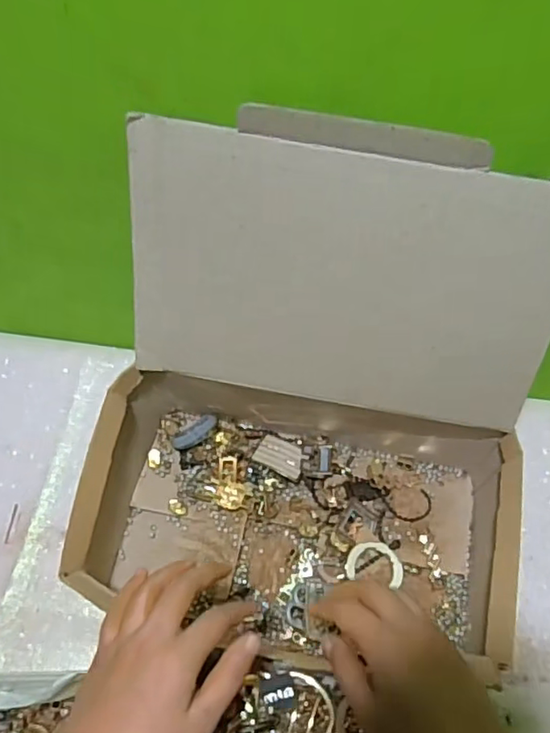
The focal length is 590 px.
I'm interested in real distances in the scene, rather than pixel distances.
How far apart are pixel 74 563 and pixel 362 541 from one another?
0.237 metres

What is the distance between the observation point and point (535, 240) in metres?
0.390

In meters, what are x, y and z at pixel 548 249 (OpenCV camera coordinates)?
(0.183, -0.078, 0.390)

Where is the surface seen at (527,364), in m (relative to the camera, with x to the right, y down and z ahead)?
(0.188, -0.001, 0.428)

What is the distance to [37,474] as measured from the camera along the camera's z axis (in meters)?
0.565

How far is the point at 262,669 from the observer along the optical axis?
40.1 centimetres

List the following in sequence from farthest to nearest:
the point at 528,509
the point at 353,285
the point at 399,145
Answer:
the point at 528,509, the point at 353,285, the point at 399,145

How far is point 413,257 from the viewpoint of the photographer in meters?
0.420

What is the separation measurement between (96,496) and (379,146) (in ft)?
1.052

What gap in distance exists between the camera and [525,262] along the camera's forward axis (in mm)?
399

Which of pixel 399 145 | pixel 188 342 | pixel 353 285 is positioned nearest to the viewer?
pixel 399 145

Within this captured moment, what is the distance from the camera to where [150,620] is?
330 mm

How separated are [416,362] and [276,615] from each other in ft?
0.799

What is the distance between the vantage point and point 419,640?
0.996 ft

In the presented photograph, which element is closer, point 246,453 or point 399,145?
point 399,145

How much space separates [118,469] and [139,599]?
0.541ft

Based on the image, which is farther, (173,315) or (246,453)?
(246,453)

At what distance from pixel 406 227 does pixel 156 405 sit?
29.9 cm

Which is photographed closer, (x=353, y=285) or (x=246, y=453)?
(x=353, y=285)

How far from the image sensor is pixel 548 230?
386mm

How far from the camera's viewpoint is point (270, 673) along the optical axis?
0.394 m

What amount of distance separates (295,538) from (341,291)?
22.9cm

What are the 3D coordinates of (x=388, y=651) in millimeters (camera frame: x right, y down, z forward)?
(62, 156, 304)
